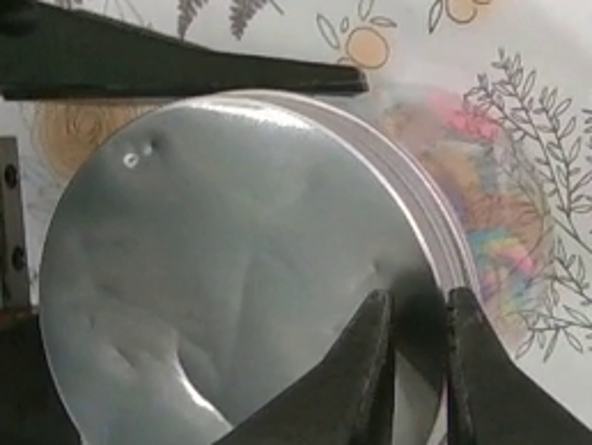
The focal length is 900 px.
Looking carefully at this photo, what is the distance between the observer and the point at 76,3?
0.953ft

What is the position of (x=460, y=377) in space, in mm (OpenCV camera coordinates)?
(19, 18, 103)

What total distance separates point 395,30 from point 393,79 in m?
0.013

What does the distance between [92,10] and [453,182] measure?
5.09 inches

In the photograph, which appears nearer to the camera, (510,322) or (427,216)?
(427,216)

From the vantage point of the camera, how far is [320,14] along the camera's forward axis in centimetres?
25.6

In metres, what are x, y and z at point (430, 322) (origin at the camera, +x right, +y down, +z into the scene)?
(0.022, 0.017, 0.149)

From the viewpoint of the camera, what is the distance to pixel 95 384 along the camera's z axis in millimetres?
182

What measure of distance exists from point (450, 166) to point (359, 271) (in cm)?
9.1

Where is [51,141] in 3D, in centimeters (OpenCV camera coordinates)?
(-7.8, -2.6, 30.3)

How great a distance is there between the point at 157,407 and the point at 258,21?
129 millimetres

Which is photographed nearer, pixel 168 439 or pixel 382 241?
pixel 382 241

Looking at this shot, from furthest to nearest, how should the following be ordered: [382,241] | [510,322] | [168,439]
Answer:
[510,322] → [168,439] → [382,241]

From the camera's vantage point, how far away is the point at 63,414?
0.229m

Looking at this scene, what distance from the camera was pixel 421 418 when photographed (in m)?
0.153

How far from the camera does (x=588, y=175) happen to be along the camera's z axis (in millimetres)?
230

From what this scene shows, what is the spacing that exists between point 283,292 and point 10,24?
0.070m

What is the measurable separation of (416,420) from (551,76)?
115mm

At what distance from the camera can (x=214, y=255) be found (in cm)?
16.6

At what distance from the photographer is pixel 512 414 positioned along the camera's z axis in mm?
91

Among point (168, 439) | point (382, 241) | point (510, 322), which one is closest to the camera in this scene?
point (382, 241)

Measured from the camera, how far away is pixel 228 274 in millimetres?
165
